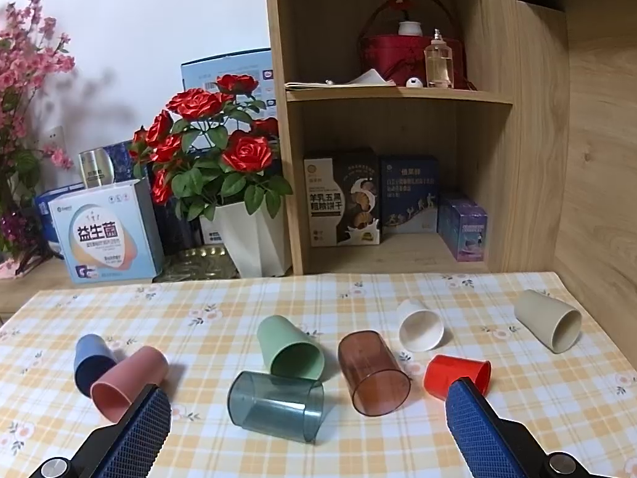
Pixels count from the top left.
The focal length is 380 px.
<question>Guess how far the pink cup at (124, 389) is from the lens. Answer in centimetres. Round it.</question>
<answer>It's 40 centimetres away.</answer>
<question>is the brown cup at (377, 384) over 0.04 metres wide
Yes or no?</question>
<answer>Yes</answer>
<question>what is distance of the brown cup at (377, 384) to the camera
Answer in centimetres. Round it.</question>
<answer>41 centimetres or so.</answer>
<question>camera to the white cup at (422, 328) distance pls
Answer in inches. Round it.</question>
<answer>It's 21 inches away.</answer>
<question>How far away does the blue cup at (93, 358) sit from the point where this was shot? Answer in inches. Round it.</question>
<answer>Its depth is about 18 inches.</answer>
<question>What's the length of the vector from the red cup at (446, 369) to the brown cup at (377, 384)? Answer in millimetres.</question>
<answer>About 82 millimetres, straight-line.</answer>
